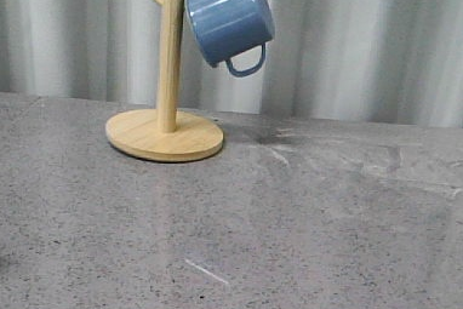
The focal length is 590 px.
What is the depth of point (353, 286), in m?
0.410
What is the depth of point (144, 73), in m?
0.743
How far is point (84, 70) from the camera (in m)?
0.761
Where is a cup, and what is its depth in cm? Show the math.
Location: (229, 15)
Edges: (198, 42), (270, 14)
Span in pixels = √((270 - 198)² + (42 - 14)²) = 77 px
True span ≈ 7.4 cm
Distance from the camera = focal length × true span / span in pixels = 590 × 7.4 / 77 = 56.7 cm
